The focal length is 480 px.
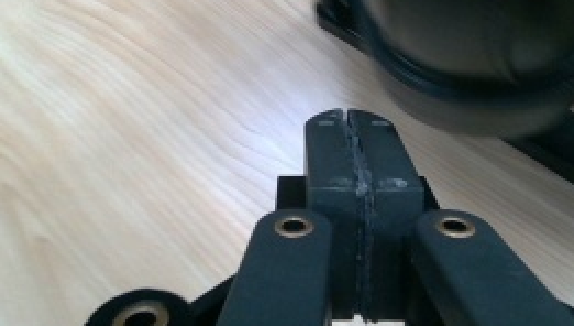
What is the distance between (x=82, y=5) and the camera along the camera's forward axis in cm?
36.6

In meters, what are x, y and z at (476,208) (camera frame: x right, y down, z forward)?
(0.095, 0.023, 0.239)

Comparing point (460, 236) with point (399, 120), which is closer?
point (460, 236)

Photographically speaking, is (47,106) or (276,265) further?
(47,106)

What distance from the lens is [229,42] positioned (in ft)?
1.047

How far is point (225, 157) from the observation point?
0.922 feet

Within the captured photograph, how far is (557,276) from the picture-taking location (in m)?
0.218

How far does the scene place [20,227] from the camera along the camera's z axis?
0.289m

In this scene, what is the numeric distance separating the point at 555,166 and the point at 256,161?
158mm

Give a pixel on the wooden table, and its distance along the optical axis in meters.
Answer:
(62, 148), 0.308 meters

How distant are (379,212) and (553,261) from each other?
0.182m

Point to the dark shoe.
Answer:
(489, 3)

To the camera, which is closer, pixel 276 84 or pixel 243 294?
pixel 243 294

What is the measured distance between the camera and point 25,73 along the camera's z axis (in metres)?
0.345

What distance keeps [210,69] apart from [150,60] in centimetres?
4.6

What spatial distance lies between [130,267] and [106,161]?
7.1 centimetres

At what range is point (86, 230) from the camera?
0.914 feet

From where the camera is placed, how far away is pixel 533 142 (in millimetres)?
236

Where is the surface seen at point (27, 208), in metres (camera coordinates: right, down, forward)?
(-0.155, 0.026, 0.294)
